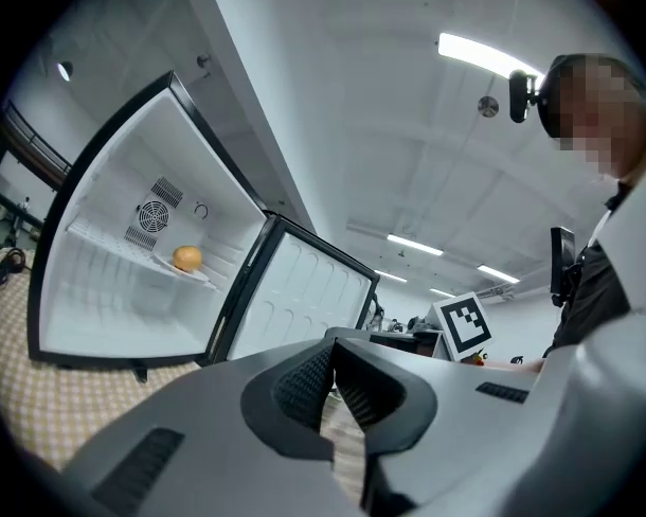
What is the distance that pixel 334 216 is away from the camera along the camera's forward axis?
10.286 feet

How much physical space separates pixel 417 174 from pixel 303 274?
9.181ft

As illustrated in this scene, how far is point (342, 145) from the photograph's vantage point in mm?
2246

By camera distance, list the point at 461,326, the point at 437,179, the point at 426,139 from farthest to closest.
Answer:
1. the point at 437,179
2. the point at 426,139
3. the point at 461,326

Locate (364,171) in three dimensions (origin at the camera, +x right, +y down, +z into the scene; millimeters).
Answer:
(757, -1611, 2655)

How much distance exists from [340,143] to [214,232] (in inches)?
98.49

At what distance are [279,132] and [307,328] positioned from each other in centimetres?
153.0

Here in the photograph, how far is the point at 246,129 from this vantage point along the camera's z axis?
2.145 meters

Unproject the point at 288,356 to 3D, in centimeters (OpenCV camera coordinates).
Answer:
(-2.0, 5.5, 8.1)

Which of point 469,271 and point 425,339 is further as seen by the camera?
point 469,271

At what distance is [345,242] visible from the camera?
5.184 m

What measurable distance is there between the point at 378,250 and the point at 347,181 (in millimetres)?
2485

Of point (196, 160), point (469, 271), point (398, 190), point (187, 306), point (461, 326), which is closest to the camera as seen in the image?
point (461, 326)

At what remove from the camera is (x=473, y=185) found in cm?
182.0

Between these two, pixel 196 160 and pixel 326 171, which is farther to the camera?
pixel 326 171

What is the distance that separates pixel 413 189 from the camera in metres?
2.509

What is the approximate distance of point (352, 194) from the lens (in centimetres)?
330.0

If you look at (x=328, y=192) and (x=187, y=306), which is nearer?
(x=187, y=306)

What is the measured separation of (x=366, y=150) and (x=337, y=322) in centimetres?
274.9

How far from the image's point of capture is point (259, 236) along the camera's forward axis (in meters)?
0.443

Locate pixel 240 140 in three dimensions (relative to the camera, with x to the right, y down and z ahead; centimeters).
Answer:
(-154.3, -218.3, 239.6)

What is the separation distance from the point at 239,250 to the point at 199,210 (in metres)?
0.201

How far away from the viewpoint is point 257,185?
356.4 centimetres
